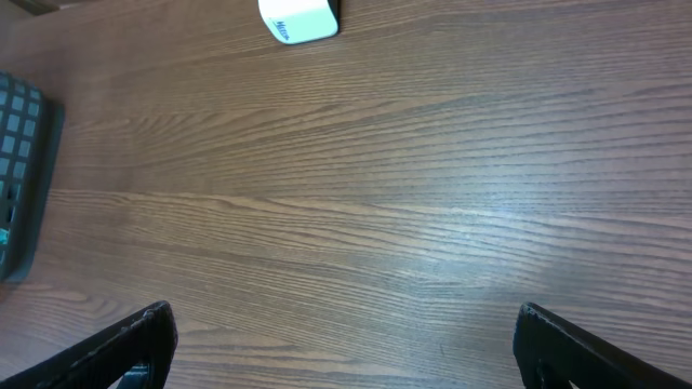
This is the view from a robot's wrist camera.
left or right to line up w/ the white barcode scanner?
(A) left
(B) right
(A) left

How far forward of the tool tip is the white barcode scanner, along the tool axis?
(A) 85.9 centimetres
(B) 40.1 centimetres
(B) 40.1 centimetres

